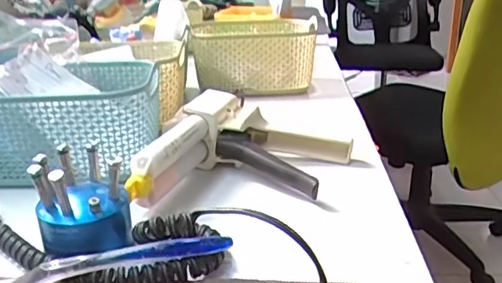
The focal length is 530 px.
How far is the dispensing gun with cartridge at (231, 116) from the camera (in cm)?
44.0
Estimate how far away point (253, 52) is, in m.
0.716
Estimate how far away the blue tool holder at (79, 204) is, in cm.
34.9
